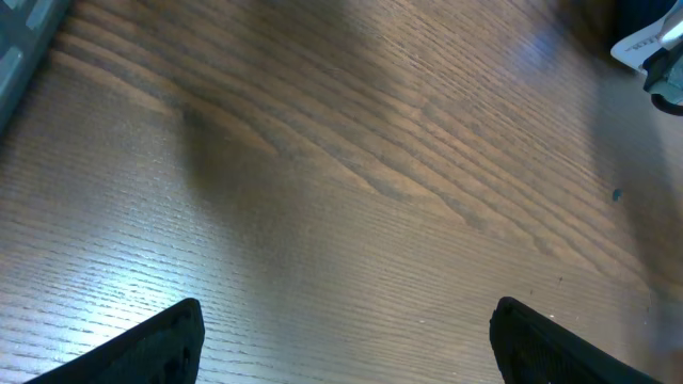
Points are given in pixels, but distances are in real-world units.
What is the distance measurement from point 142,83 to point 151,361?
0.17m

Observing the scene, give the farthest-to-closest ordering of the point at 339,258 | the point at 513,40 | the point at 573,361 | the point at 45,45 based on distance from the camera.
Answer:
the point at 513,40 > the point at 339,258 > the point at 45,45 > the point at 573,361

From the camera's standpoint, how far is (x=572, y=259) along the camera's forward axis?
0.33 m

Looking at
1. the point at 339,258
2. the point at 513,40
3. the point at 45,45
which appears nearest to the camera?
the point at 45,45

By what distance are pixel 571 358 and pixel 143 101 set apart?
21.9 cm

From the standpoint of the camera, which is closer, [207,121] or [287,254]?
[207,121]

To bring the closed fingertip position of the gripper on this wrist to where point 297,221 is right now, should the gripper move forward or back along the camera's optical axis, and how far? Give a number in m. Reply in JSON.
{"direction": "forward", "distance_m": 0.134}

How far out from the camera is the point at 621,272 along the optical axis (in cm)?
35.8

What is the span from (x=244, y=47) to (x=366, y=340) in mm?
216

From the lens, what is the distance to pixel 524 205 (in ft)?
1.00

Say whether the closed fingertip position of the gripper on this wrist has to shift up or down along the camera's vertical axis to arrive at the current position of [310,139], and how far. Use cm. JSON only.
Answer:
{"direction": "up", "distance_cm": 6.9}

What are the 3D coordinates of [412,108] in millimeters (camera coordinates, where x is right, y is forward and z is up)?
(51, 258, 63)

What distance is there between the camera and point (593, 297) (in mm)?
343

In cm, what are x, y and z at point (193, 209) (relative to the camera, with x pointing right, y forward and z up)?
(-8.9, 20.6, -1.0)

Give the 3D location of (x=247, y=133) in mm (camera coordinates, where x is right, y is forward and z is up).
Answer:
(-60, 216, 37)

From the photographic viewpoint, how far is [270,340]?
0.741ft

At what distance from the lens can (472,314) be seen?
0.29m

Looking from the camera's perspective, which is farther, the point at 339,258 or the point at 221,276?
the point at 339,258

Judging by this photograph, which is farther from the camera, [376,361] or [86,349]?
[376,361]

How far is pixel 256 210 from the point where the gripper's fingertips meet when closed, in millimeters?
137

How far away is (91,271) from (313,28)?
0.646ft

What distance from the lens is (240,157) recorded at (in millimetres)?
215

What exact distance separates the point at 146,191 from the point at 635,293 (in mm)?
472

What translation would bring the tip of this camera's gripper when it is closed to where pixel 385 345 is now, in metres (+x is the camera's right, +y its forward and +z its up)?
(0.032, 0.162, -0.080)

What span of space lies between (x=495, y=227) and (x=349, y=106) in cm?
16.2

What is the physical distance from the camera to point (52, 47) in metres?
0.18

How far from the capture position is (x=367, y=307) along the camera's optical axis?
251 millimetres
